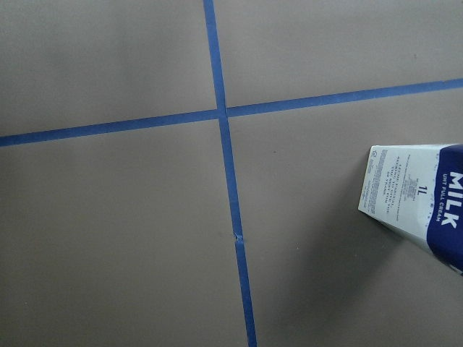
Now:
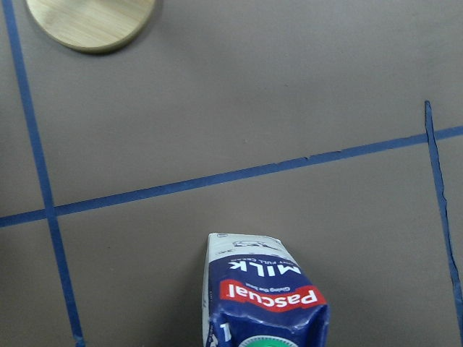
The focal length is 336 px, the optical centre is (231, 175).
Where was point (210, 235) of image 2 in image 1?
[372, 147]
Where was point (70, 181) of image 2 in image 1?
[243, 84]
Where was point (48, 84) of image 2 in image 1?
out of view
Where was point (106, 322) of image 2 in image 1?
[266, 223]
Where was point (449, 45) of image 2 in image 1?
out of view
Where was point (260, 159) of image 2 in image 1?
[428, 75]
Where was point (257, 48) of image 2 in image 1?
out of view
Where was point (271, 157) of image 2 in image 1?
[439, 74]
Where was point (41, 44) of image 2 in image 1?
out of view
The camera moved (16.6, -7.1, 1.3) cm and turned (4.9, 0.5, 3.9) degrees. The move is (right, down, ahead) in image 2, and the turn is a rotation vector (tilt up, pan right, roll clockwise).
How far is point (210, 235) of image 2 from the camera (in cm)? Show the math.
Same point in image 1: (372, 147)
Lens distortion: small
With the camera's turn undone = (372, 147) rotated by (-4.9, -0.5, -3.9) degrees = (367, 166)
Parallax in x = 367 - 210 = 157 px
Pixels from centre = 367 - 231 = 136 px
Depth = (focal length × move right - pixels from centre × move ahead) / parallax = (336 × 16.6 - 136 × 1.3) / 157 = (5577.6 - 176.8) / 157 = 5400.8 / 157 = 34.4 cm
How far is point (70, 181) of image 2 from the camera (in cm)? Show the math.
Same point in image 1: (243, 84)
Lens distortion: small
With the camera's turn undone = (243, 84) rotated by (-4.9, -0.5, -3.9) degrees = (235, 114)
Parallax in x = 235 - 70 = 165 px
Pixels from centre = 235 - 231 = 4 px
Depth = (focal length × move right - pixels from centre × move ahead) / parallax = (336 × 16.6 - 4 × 1.3) / 165 = (5577.6 - 5.2) / 165 = 5572.4 / 165 = 33.8 cm
